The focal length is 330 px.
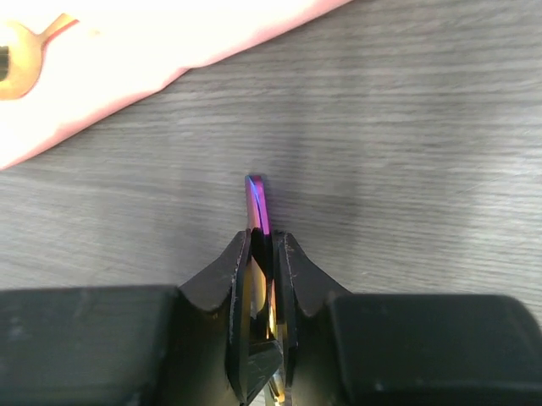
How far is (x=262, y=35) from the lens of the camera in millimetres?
118

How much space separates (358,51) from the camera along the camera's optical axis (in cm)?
12.3

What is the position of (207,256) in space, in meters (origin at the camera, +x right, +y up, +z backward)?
(-0.033, -0.028, -0.170)

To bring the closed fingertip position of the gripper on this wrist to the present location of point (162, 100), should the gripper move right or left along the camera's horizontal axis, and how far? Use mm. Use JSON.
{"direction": "left", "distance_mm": 50}

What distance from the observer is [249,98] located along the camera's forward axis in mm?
143

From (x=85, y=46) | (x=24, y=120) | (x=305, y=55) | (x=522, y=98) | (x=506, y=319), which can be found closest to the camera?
(x=506, y=319)

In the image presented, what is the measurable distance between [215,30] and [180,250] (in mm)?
108

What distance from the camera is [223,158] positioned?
154mm

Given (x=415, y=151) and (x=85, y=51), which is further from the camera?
(x=85, y=51)

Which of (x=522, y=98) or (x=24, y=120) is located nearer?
(x=522, y=98)

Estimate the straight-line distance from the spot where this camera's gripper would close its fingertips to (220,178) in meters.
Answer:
0.04

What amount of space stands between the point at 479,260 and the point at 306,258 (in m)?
0.07

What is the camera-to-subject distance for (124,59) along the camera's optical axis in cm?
14.5

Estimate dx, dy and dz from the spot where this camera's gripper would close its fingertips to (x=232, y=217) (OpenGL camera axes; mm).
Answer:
(-16, 11, -10)

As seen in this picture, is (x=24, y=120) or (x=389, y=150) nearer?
(x=389, y=150)

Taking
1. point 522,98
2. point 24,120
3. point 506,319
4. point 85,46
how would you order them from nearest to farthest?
1. point 506,319
2. point 522,98
3. point 85,46
4. point 24,120

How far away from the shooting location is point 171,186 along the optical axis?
6.63 inches

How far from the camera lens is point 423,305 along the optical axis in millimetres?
33

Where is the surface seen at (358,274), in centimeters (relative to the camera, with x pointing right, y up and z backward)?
(3.7, -3.1, -14.3)

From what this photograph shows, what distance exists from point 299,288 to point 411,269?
0.231 ft

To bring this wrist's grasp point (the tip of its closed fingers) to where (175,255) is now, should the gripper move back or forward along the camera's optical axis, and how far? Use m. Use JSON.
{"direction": "forward", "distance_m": 0.029}

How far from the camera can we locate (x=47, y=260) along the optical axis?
0.22 metres

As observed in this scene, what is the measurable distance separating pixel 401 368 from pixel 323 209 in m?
0.11

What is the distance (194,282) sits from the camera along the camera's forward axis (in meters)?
0.09

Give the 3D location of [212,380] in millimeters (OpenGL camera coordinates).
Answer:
(-11, -33, -62)

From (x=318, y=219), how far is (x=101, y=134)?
0.411ft

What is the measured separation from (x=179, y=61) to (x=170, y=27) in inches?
0.50
